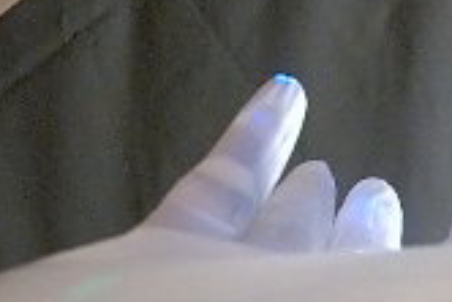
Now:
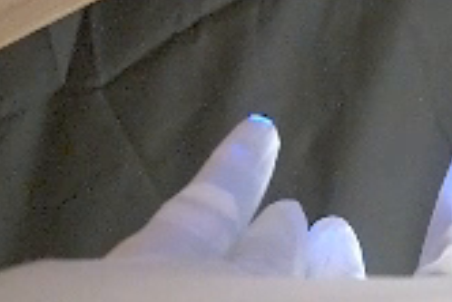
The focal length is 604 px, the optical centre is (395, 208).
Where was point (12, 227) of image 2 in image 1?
[121, 121]
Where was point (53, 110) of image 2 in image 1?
[138, 6]
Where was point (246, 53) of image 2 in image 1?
out of view
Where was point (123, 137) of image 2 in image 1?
[207, 26]
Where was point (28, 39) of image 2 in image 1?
out of view
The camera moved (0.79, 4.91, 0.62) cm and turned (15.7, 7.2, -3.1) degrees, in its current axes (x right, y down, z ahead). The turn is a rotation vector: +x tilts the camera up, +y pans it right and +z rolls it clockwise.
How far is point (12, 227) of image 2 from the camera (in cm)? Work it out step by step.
In image 1: (121, 121)
Lens distortion: small, but non-square pixels can throw off triangulation
Depth ~ 55.6 cm
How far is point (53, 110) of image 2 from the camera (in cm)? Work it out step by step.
In image 1: (138, 6)
Lens distortion: small, but non-square pixels can throw off triangulation
Depth ~ 55.3 cm
